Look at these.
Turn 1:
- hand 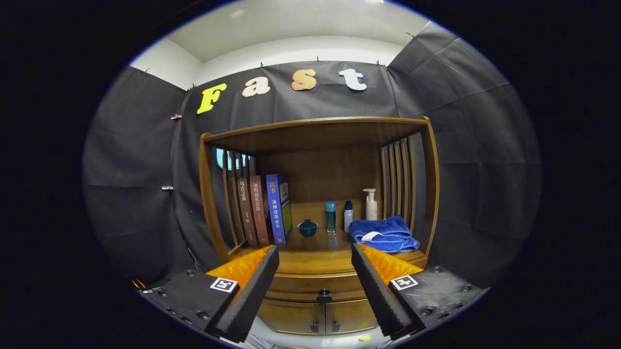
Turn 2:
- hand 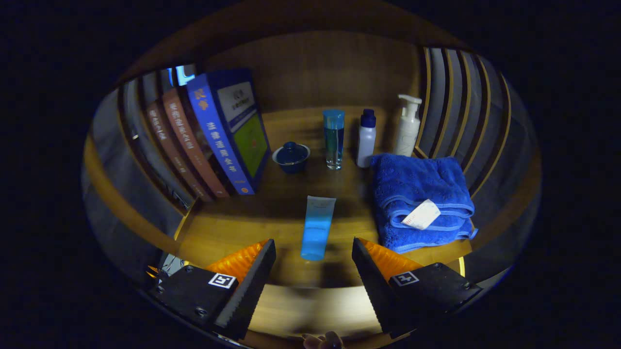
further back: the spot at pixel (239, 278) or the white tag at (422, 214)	The white tag at (422, 214).
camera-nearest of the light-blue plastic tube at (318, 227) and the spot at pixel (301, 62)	The light-blue plastic tube at (318, 227).
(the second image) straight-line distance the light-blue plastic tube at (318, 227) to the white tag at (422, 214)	0.12 m.
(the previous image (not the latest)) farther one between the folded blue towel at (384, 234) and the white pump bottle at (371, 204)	The white pump bottle.
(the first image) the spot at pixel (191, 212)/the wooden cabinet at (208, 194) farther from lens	The spot at pixel (191, 212).
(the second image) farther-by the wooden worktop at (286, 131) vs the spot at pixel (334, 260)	0.20 m.
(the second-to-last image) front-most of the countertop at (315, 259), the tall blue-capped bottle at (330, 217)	The countertop.
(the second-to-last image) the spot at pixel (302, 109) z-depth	1.02 m.
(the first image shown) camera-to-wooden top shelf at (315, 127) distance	0.36 m.
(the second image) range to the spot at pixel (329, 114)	0.22 m.
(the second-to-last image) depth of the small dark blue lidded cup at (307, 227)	0.57 m.
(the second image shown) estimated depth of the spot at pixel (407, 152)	0.28 m.
